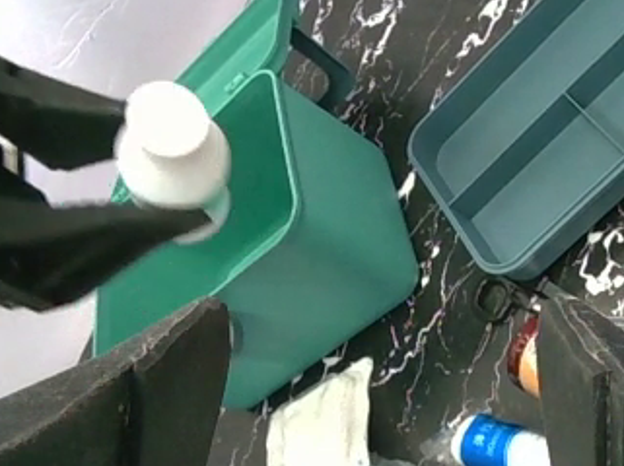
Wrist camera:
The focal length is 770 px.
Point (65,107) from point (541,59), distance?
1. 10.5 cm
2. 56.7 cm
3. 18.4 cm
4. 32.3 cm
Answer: 4
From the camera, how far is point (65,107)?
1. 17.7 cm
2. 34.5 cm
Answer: 2
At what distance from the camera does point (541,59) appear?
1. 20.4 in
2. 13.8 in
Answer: 1
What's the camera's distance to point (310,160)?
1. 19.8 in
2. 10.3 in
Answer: 1
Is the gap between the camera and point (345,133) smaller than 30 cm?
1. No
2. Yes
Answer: 1
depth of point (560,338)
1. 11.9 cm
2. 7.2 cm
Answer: 1
